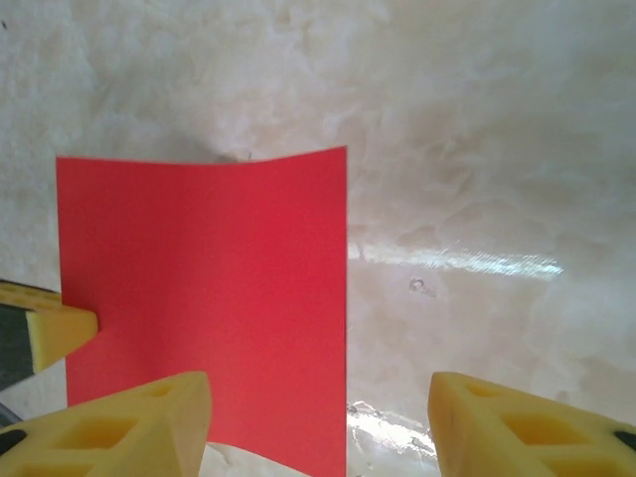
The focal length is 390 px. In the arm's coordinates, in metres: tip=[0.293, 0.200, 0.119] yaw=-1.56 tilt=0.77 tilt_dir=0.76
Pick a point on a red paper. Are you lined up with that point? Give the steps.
Red paper: pixel (209, 268)
Going straight down, the gripper lands at: (446, 334)
Error right in the image ~ -0.150 m
Error up in the image ~ 0.033 m
Image right, in the arm's axes = (cos(yaw), sin(yaw)) = (cos(-1.56), sin(-1.56)) = (0.011, -1.000)
Image up, in the arm's axes = (-sin(yaw), cos(yaw)) = (1.000, 0.011)
Move = error right * image right + error up * image up = -0.150 * (0.011, -1.000) + 0.033 * (1.000, 0.011) = (0.031, 0.150) m
Goal = tip + move = (0.293, 0.200) + (0.031, 0.150) = (0.324, 0.350) m
Length of the move = sqrt(0.031**2 + 0.150**2) = 0.153 m
Lined up (within 0.02 m)? 0.153 >= 0.02, so no
